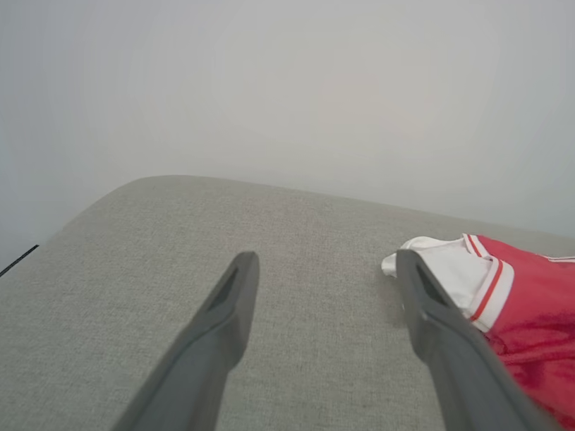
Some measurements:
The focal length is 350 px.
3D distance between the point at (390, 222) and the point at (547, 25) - 0.395 m
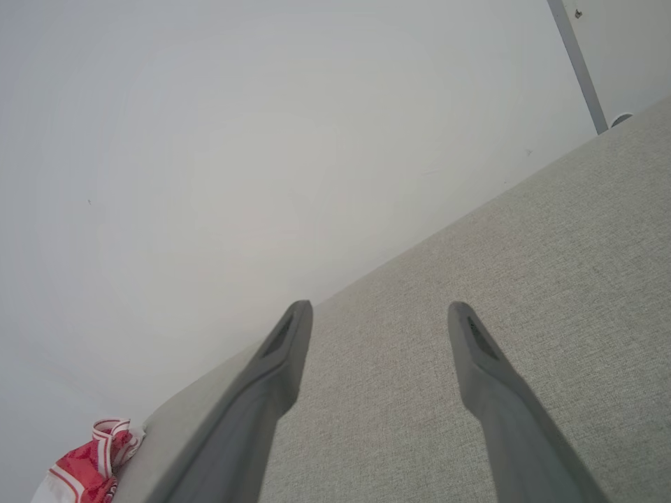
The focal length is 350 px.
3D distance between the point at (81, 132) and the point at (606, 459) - 0.754 m
